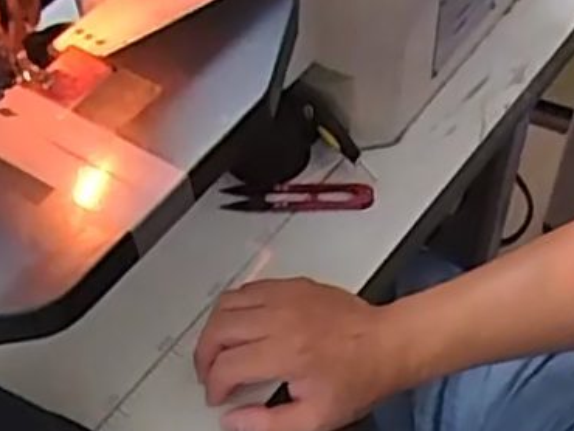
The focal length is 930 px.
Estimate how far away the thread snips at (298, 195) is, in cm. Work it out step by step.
Edge pixels: (224, 201), (375, 195)
Actual size: about 10.3 cm
Size in the image = sqrt((375 - 224)^2 + (201 - 195)^2) = 151 px
Depth = focal length * actual size / size in the image = 930 * 10.3 / 151 = 63.4 cm
